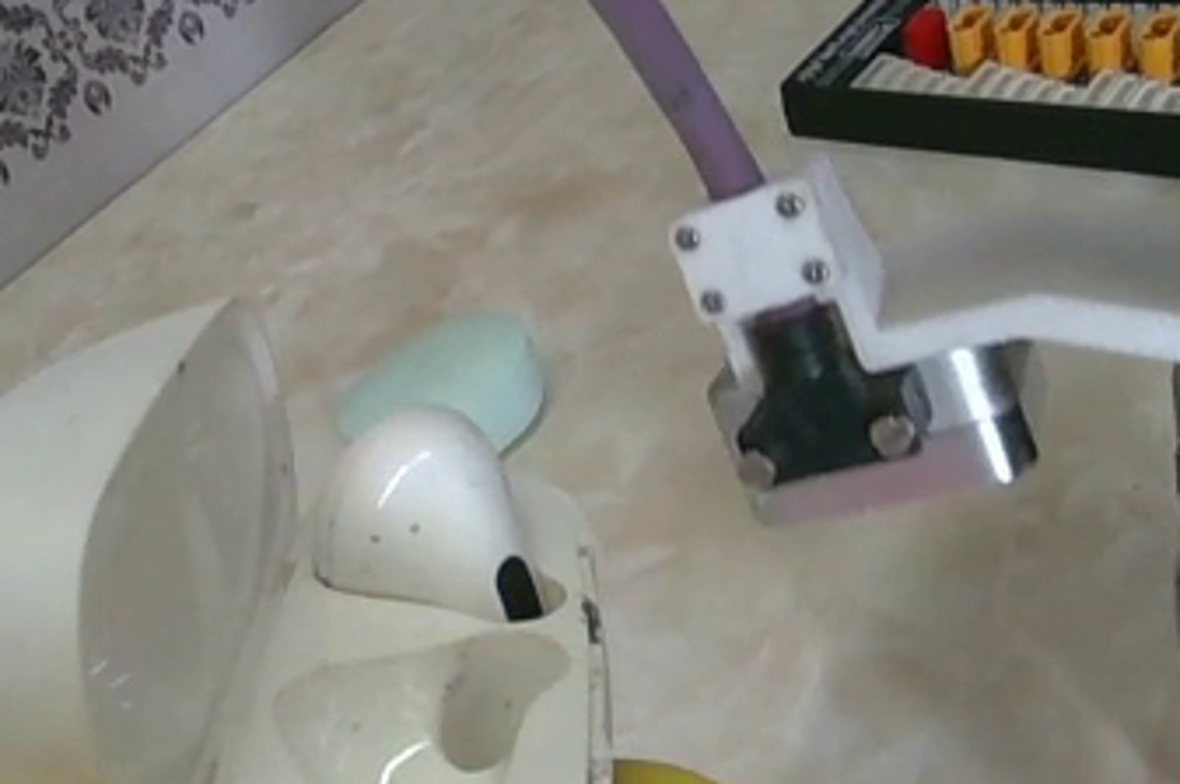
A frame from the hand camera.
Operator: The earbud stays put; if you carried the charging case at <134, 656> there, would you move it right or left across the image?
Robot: Right
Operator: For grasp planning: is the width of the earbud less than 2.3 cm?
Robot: Yes
